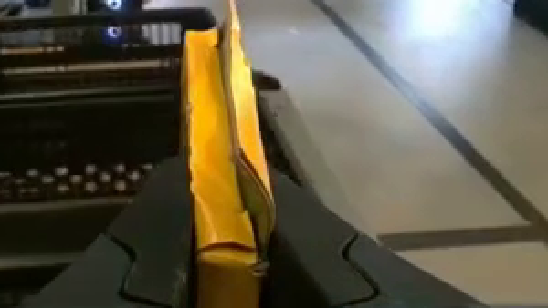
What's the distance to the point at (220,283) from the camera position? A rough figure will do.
3 inches
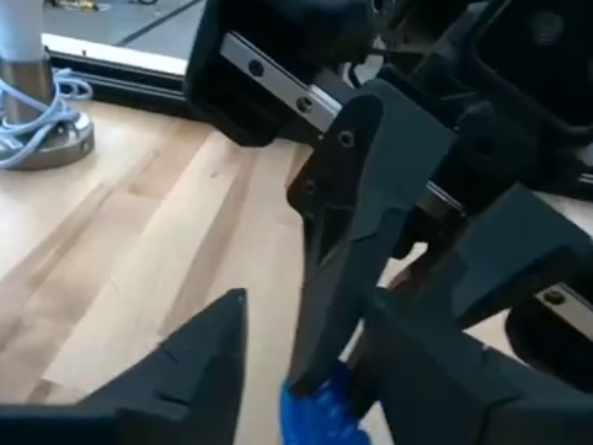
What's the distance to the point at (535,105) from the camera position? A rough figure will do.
6 inches
